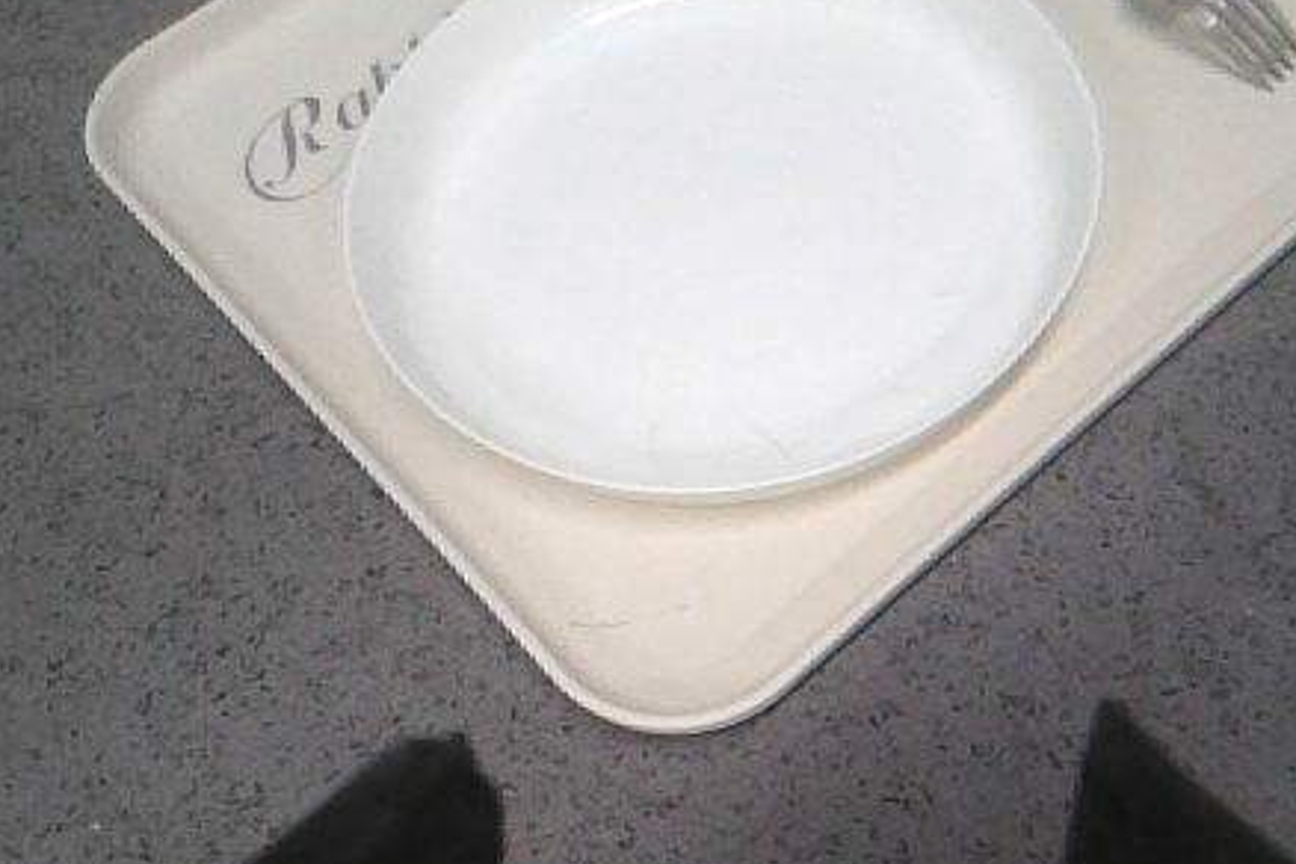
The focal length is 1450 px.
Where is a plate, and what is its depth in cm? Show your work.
Position in the image: (723, 199)
Edge pixels: (347, 202), (1096, 202)
Size in pixels = 1096 - 347 = 749 px
Physical size ≈ 18.2 cm
Depth = focal length · physical size / size in pixels = 1450 · 18.2 / 749 = 35.2 cm
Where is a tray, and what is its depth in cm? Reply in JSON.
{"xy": [676, 613], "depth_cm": 31.7}
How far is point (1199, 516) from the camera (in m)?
0.32
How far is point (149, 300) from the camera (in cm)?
37.8
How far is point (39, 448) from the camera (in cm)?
35.8
